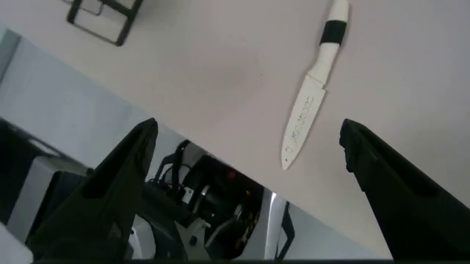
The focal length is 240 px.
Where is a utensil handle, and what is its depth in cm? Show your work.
Pixel: (336, 22)
Edges: (322, 37), (340, 43)
Span in pixels = √((340 − 322)² + (43 − 37)²) = 19 px
Actual span ≈ 2.0 cm
Distance from the camera = focal length × actual span / span in pixels = 240 × 2.0 / 19 = 25.3 cm
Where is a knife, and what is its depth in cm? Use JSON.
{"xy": [311, 94], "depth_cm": 26.2}
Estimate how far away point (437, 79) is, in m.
0.237
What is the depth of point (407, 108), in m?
0.245
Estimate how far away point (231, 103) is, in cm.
29.4
